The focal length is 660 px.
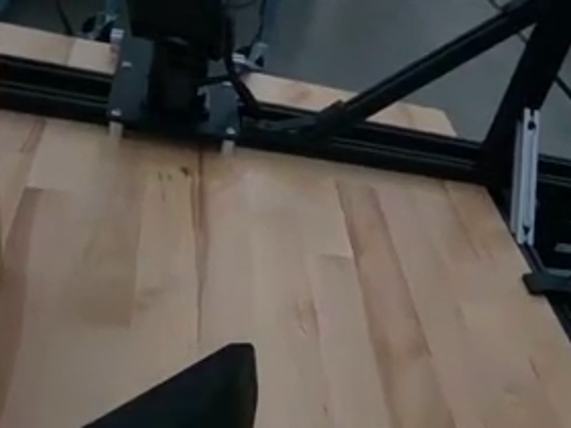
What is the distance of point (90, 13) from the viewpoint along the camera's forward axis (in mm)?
3063

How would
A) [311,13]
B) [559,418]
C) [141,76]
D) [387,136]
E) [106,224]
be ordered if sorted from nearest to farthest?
[559,418] < [106,224] < [141,76] < [387,136] < [311,13]

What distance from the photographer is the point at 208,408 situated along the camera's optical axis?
3.29 inches

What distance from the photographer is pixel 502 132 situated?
29.33 inches

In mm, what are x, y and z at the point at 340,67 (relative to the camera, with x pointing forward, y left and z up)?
(3203, -275, 694)

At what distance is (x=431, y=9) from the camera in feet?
14.398

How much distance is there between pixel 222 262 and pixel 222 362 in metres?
0.466

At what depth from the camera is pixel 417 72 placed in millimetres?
687

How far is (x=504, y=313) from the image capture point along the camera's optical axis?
586 mm

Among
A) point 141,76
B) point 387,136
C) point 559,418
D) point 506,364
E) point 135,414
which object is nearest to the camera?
point 135,414

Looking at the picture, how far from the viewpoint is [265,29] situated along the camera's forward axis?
133.48 inches

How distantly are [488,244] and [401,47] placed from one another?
313.9cm

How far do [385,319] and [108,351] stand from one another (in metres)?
0.218

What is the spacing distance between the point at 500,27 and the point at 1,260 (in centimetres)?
50.2

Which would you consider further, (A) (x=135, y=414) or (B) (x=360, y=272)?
(B) (x=360, y=272)

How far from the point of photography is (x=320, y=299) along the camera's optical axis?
1.801ft

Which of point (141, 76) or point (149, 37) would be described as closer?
point (149, 37)

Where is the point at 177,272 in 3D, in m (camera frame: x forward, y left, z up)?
(0.540, 0.082, -0.047)

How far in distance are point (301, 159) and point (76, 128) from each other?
0.730ft

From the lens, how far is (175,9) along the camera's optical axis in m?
0.612

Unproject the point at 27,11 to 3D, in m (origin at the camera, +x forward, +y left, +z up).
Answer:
(2.928, 1.012, 0.809)

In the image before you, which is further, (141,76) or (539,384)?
(141,76)
